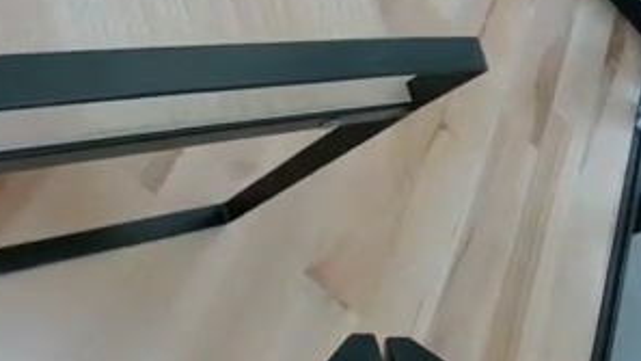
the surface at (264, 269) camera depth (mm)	365
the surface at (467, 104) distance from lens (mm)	501
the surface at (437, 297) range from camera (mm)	428
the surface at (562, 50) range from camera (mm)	594
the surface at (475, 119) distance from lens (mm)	501
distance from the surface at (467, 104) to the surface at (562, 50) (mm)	145
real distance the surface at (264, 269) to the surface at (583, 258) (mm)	278
